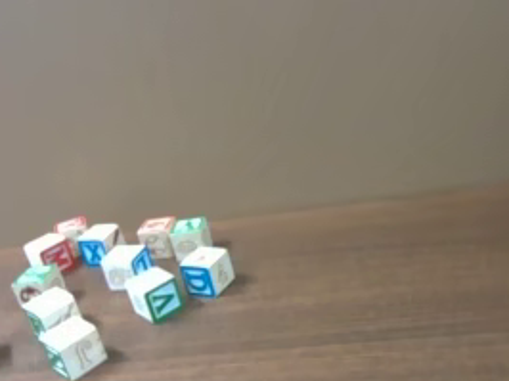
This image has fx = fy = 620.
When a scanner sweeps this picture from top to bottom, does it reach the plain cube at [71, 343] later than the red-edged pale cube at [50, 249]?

yes

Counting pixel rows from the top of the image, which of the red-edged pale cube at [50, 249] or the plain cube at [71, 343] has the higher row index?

the plain cube

